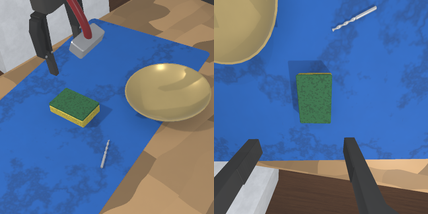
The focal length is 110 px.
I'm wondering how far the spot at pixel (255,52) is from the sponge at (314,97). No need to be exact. 0.11 metres
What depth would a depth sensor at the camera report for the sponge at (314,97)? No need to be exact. 0.20 metres
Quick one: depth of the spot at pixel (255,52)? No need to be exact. 0.16 metres
